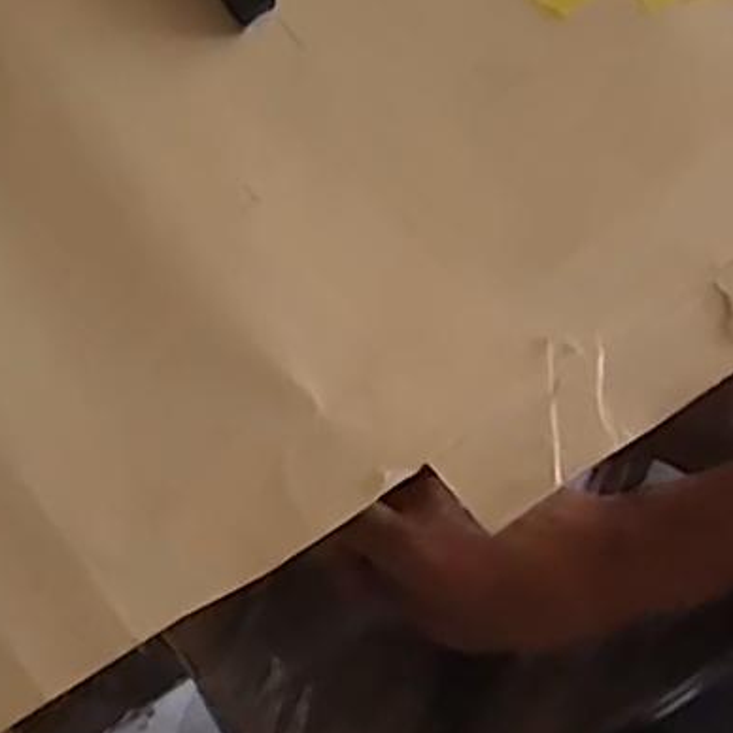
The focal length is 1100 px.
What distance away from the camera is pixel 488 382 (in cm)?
23.9

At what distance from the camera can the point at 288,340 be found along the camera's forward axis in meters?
0.23

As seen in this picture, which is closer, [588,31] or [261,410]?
[261,410]

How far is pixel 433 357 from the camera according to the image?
0.24 metres

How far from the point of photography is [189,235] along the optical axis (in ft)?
0.79

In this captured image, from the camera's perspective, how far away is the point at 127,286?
235 mm

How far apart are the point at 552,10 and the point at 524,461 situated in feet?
0.36

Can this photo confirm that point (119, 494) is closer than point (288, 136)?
Yes

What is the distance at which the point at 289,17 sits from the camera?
26.0cm

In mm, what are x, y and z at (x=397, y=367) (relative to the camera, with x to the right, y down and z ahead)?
(6, 0, 237)

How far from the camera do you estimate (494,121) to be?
25.9 cm

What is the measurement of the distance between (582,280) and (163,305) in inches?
3.68

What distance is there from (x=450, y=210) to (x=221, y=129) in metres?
0.06

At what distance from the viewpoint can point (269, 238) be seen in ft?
0.79

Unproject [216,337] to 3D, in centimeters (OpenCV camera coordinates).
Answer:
(-3.2, -0.6, 23.3)

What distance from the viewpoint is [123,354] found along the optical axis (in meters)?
0.23

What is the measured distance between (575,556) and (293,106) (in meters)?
0.25

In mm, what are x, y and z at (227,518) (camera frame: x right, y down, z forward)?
(-28, 31, 222)

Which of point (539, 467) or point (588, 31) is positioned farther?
point (588, 31)

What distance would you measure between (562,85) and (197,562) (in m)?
0.14
